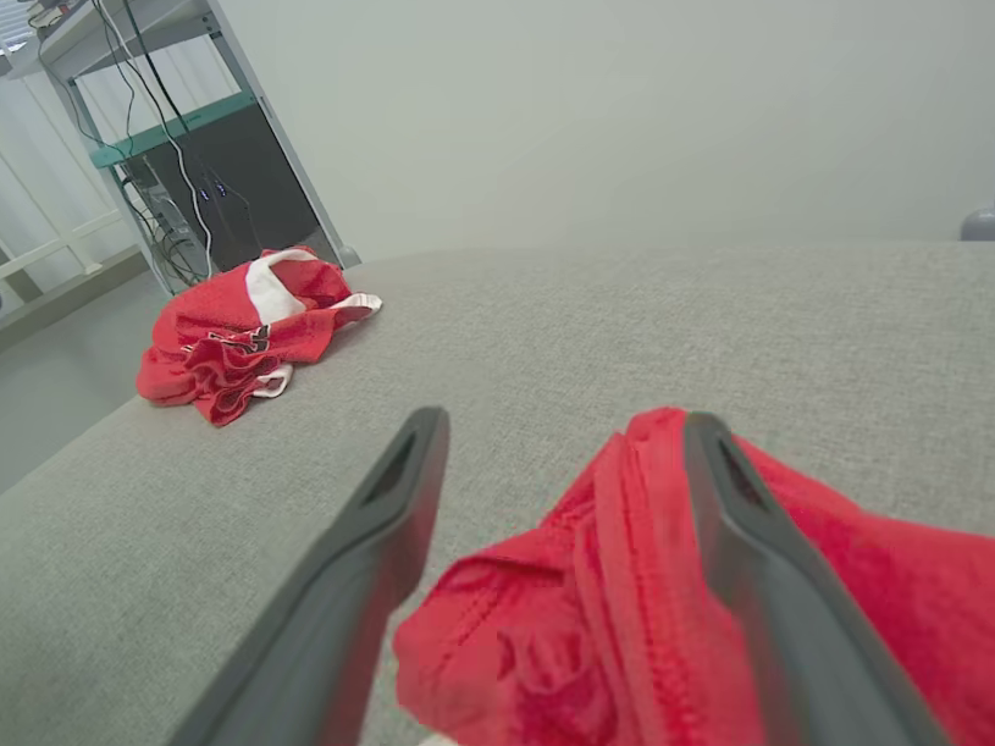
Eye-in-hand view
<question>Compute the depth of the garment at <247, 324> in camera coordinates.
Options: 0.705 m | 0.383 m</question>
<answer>0.383 m</answer>
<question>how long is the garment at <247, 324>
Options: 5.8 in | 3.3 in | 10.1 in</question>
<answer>5.8 in</answer>
